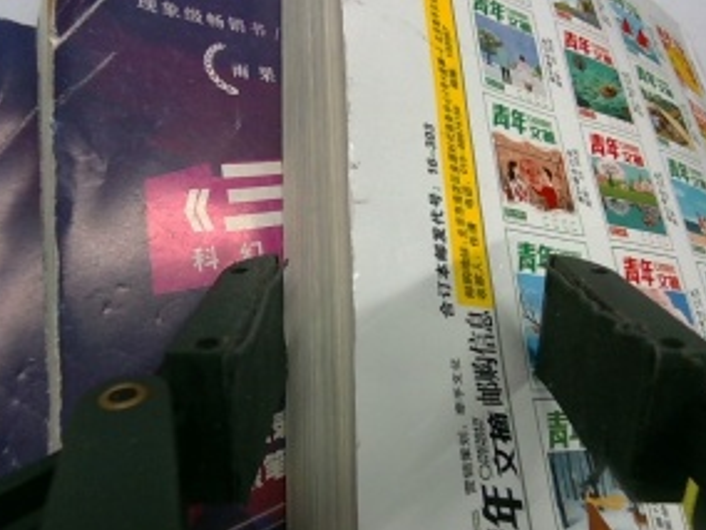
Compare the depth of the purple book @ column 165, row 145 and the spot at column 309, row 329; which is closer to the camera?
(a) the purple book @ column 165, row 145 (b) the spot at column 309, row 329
b

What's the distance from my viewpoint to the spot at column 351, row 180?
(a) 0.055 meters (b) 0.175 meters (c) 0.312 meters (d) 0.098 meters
d

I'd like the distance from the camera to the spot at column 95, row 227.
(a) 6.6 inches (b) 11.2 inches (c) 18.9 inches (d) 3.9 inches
d

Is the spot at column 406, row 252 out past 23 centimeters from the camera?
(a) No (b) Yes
a

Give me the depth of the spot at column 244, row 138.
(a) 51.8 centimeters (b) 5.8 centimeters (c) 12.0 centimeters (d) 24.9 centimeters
c

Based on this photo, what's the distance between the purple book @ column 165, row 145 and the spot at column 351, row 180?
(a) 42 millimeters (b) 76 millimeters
a

